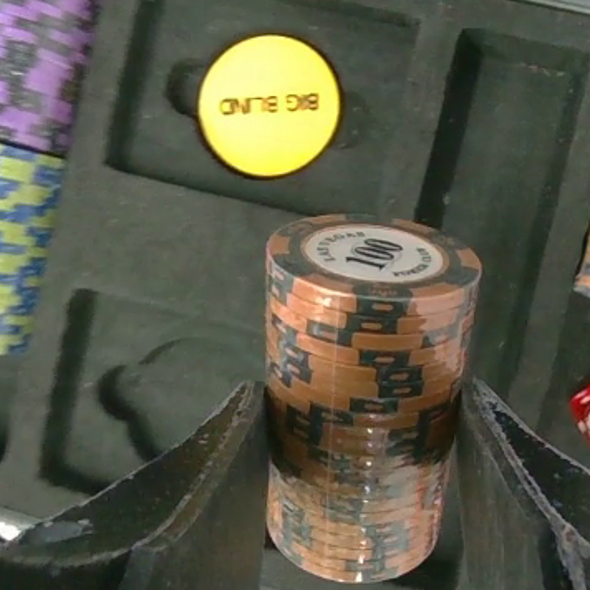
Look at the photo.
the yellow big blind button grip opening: 2 inches
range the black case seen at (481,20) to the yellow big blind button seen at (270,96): 3 inches
